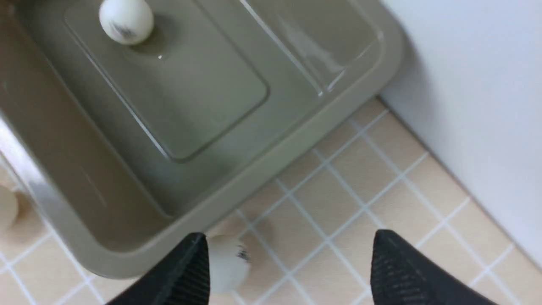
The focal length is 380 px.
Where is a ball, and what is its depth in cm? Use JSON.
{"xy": [127, 17], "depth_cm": 30.3}
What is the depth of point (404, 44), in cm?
23.3
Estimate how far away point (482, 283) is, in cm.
29.3
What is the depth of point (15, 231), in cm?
29.6
